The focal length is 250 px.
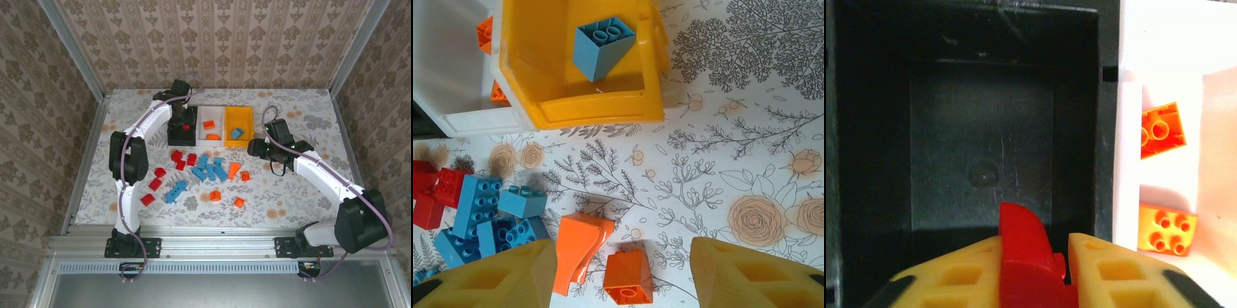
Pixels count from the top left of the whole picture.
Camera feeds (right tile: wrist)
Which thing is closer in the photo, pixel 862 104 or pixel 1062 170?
pixel 862 104

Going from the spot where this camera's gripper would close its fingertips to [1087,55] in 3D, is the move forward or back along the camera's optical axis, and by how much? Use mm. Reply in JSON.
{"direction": "forward", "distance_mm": 21}

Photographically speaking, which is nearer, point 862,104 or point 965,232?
point 862,104

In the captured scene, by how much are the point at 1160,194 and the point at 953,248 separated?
6.39 inches

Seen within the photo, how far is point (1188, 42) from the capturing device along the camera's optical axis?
0.132 m

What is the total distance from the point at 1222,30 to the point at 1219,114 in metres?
0.084

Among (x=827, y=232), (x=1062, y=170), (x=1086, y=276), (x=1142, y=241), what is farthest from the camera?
(x=1142, y=241)

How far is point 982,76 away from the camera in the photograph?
0.169 metres

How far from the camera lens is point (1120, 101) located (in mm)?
107

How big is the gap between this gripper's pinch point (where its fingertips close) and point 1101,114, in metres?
0.059

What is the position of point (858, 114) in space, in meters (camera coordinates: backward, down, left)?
(-0.106, -0.017, 0.075)

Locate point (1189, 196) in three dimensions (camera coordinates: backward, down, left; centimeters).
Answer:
(-20.2, 3.4, -12.7)

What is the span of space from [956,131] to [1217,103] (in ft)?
0.625

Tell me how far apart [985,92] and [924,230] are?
0.104m

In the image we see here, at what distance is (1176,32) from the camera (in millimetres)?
120

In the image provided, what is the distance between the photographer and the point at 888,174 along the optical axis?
134 mm

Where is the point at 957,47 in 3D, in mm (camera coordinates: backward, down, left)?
(-142, -61, 44)

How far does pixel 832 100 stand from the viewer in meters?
0.091

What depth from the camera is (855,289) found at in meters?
0.105

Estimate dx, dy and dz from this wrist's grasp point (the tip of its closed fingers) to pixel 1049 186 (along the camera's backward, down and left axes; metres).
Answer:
(-0.087, -0.011, -0.009)

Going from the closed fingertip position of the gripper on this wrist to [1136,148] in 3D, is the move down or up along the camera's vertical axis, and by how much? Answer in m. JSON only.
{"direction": "up", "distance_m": 0.037}

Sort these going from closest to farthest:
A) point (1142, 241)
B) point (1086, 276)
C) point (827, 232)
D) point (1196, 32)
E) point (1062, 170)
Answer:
point (1086, 276) < point (827, 232) < point (1196, 32) < point (1062, 170) < point (1142, 241)

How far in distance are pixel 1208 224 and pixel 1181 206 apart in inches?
0.84

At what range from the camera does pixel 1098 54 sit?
0.104 metres

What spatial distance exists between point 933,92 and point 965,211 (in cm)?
8.5

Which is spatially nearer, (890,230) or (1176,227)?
(890,230)

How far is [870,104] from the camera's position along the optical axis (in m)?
0.116
